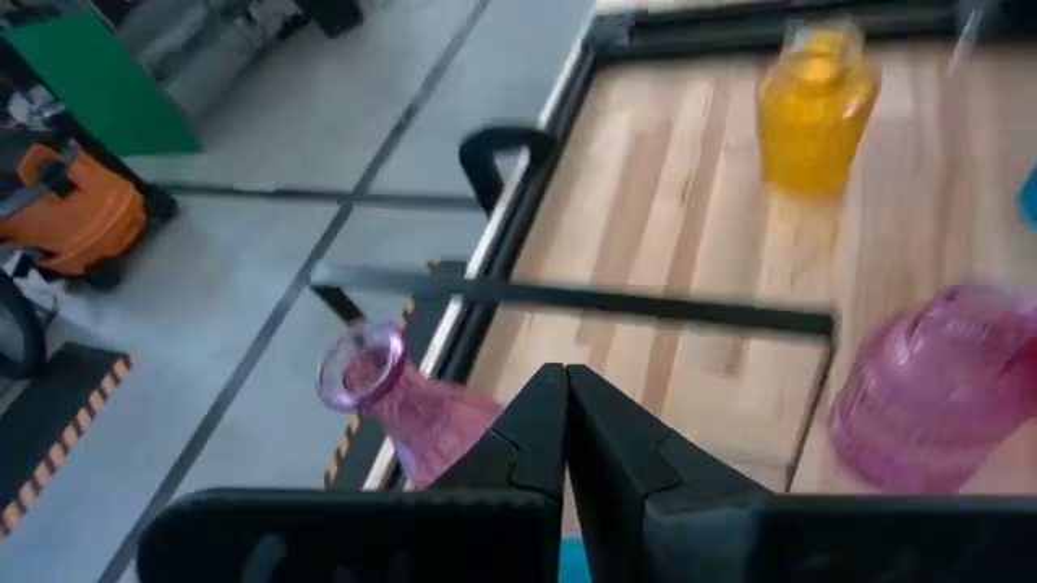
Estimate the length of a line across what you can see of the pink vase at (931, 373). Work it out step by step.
Physical span ≈ 6.5 cm
Edges: (883, 325), (1000, 442)
Span in pixels = √((1000 − 883)² + (442 − 325)²) = 165 px
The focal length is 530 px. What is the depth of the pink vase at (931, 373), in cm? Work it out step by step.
Depth = focal length × physical span / span in pixels = 530 × 6.5 / 165 = 20.9 cm
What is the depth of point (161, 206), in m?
2.391
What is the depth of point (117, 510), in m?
1.519
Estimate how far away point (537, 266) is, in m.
0.429
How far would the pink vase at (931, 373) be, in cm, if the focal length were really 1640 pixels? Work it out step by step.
Depth = focal length × physical span / span in pixels = 1640 × 6.5 / 165 = 64.6 cm
